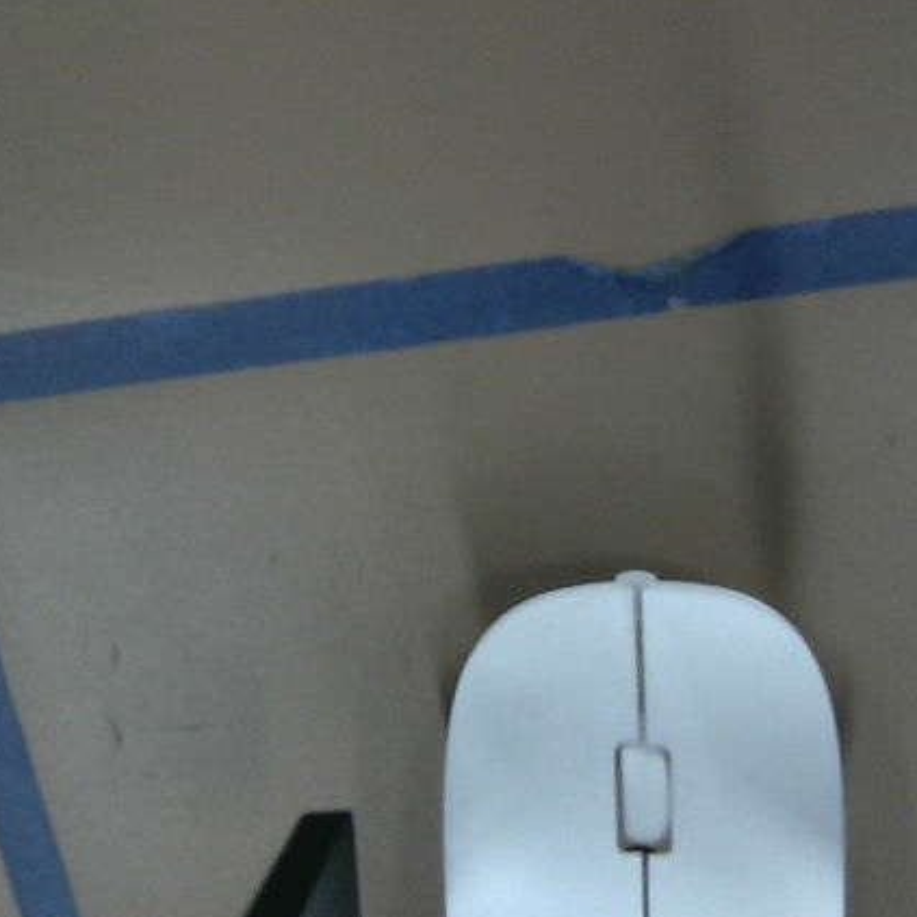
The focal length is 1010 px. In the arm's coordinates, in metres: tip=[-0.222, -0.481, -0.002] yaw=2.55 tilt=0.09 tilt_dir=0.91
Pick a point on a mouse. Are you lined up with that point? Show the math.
Mouse: pixel (647, 820)
Spot straight below the gripper: (656, 829)
Gap right in the image ≈ -0.003 m
Gap up in the image ≈ 0.013 m
Image right, in the arm's axes = (cos(yaw), sin(yaw)) = (cos(2.55), sin(2.55)) = (-0.830, 0.558)
Image up, in the arm's axes = (-sin(yaw), cos(yaw)) = (-0.558, -0.830)
Move = gap right × image right + gap up × image up = -0.003 × (-0.830, 0.558) + 0.013 × (-0.558, -0.830) = (-0.005, -0.012) m
Target = tip + move = (-0.222, -0.481) + (-0.005, -0.012) = (-0.227, -0.493) m
Length of the move = √((-0.005)² + (-0.012)²) = 0.013 m
Lined up (within 0.02 m)? 0.013 < 0.02, so yes
